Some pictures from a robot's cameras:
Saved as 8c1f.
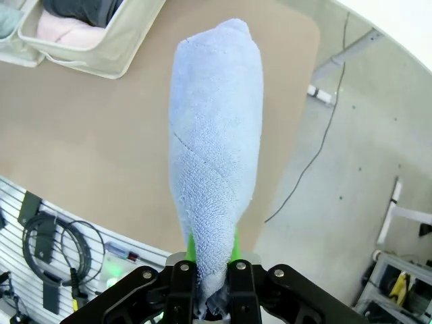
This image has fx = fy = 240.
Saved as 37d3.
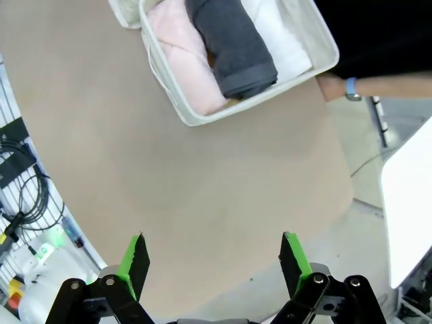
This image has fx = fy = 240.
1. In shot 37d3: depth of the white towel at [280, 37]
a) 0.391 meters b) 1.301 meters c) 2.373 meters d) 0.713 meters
a) 0.391 meters
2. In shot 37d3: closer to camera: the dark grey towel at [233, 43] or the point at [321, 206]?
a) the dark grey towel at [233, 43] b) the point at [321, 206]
a) the dark grey towel at [233, 43]
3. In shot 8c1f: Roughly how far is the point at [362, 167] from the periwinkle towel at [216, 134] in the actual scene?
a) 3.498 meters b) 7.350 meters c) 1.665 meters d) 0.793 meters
c) 1.665 meters
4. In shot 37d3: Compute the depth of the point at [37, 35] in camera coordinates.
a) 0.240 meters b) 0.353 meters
b) 0.353 meters
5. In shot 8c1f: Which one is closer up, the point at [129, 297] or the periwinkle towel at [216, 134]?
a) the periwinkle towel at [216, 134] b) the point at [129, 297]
b) the point at [129, 297]
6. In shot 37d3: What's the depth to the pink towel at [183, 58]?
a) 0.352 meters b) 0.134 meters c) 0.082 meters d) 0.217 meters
a) 0.352 meters
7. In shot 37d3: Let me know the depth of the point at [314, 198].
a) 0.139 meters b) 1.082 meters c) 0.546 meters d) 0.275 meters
c) 0.546 meters
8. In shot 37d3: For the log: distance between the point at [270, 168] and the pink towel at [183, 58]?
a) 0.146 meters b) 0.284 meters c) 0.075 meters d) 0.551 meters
b) 0.284 meters
